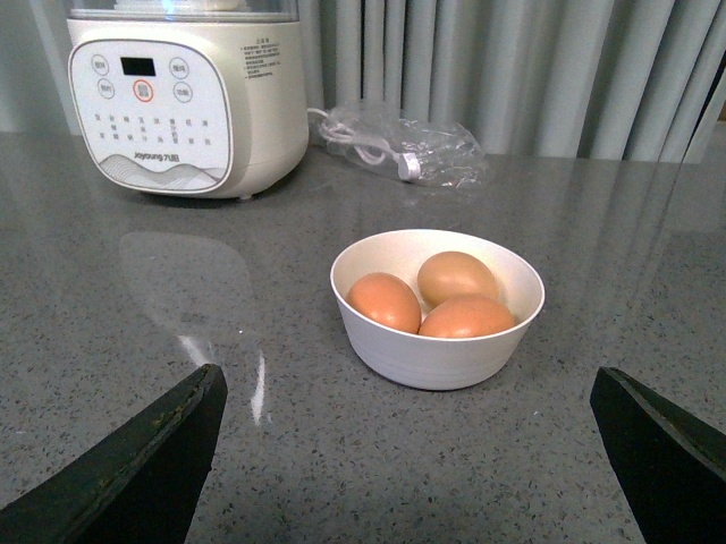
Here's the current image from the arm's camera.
- Check whether the end effector's approach axis comes within 0.029 metres of the egg at pixel <379, 295>. (Y/N)
- N.
- The white bowl at pixel <412, 359> within 0.3 metres of the fingers' ends? (Y/N)
- Y.
- find the forward offset of the egg at pixel <379, 295> from the fingertips along the gripper's pointing direction
[meters]
- 0.134 metres.
